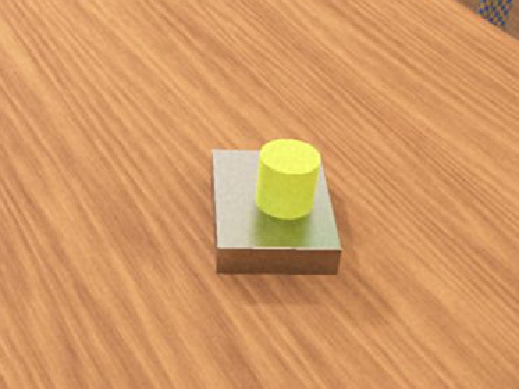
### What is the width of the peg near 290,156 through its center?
roughly 0.034 metres

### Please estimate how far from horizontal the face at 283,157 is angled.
roughly 0°

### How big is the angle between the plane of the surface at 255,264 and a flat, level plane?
roughly 90°

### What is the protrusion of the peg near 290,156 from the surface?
roughly 0.031 metres

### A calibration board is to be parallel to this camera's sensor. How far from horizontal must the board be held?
roughly 53°

